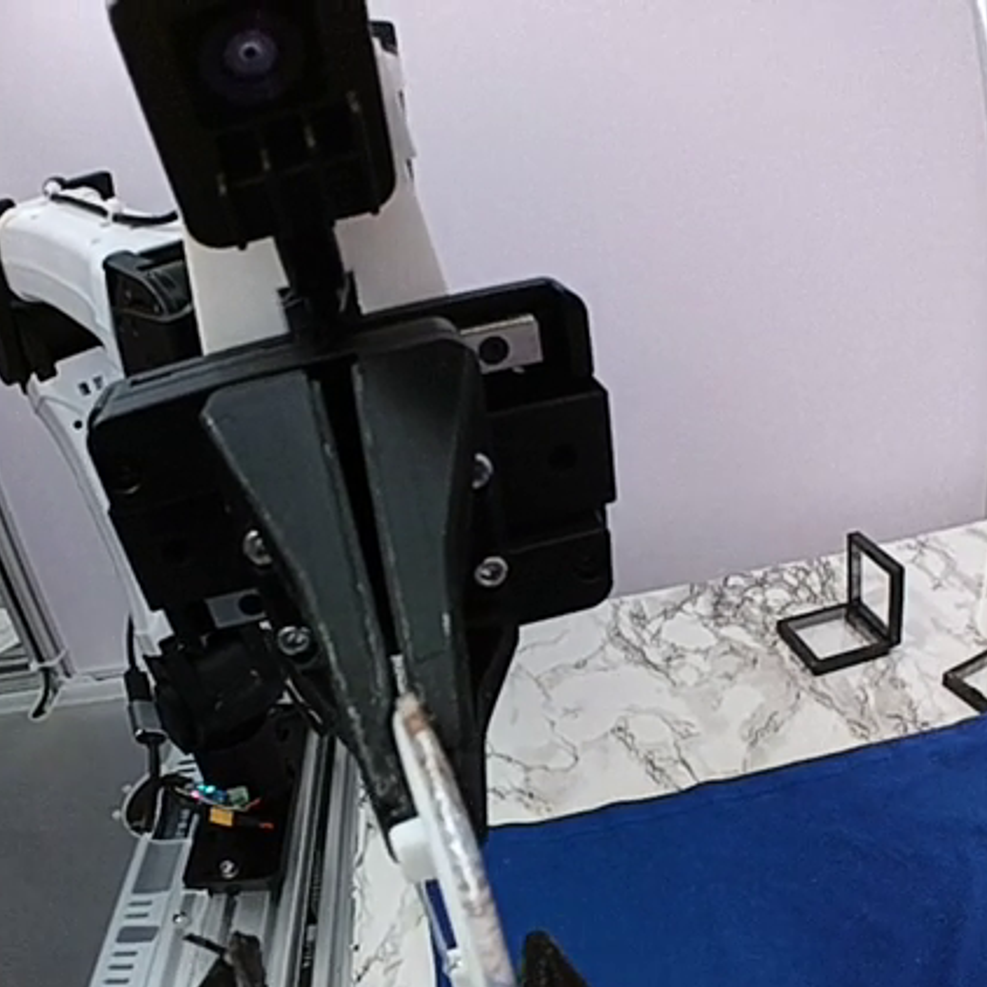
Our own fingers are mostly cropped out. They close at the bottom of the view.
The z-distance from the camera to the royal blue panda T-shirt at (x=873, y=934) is 325 mm.
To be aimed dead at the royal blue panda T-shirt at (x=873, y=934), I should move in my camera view down.
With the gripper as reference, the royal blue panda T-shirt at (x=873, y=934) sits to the right.
